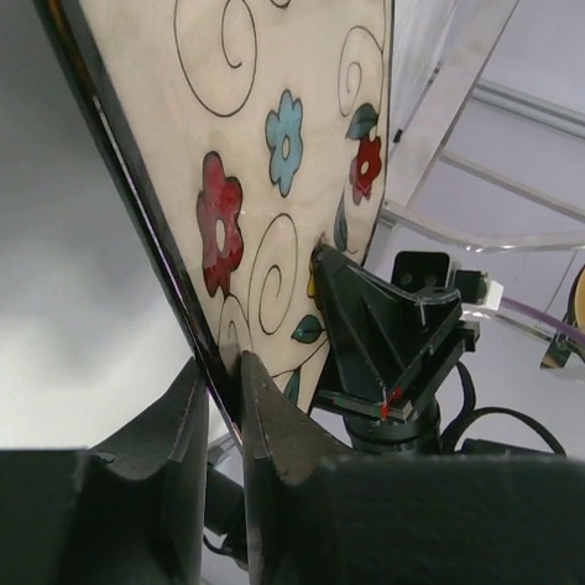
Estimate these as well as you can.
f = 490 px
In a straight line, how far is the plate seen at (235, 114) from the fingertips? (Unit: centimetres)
Around 7.1 cm to the plate seen at (235, 114).
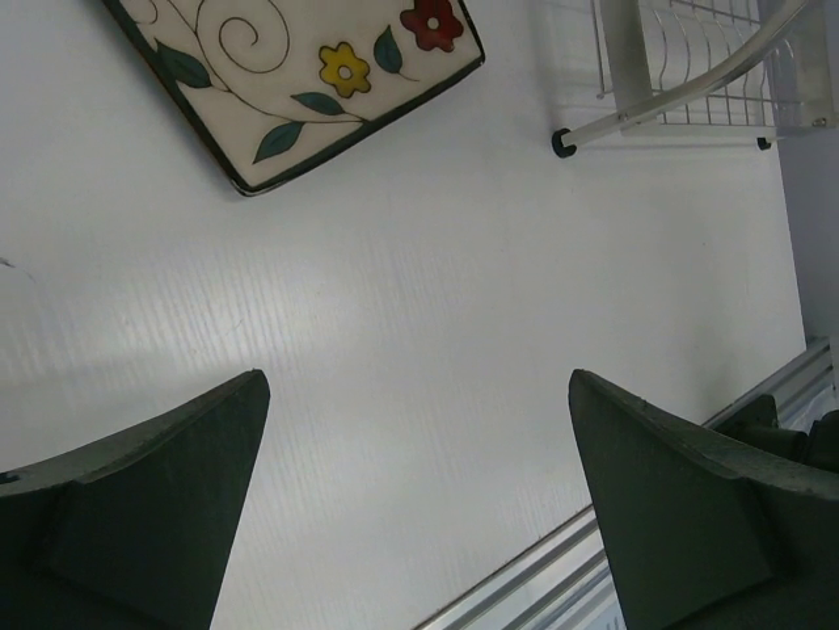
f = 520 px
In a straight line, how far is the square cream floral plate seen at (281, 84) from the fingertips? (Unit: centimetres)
Around 21.5 cm to the square cream floral plate seen at (281, 84).
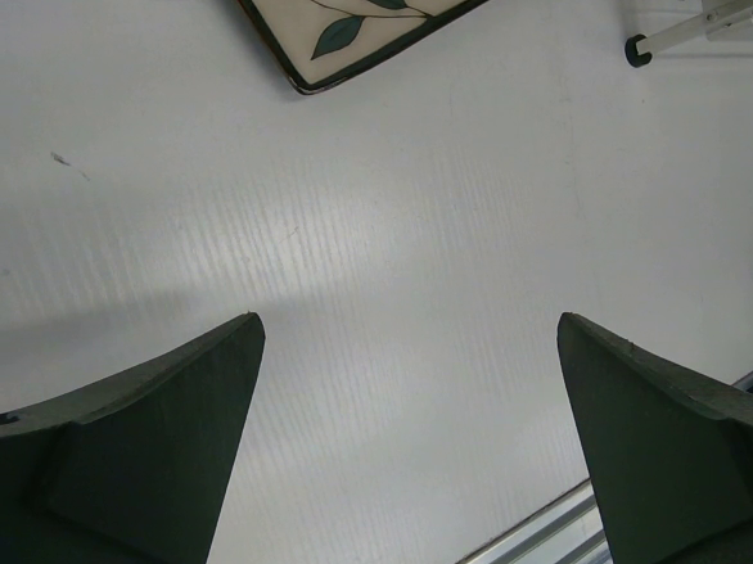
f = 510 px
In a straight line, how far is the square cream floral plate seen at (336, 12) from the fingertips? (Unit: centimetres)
Around 18.5 cm to the square cream floral plate seen at (336, 12).
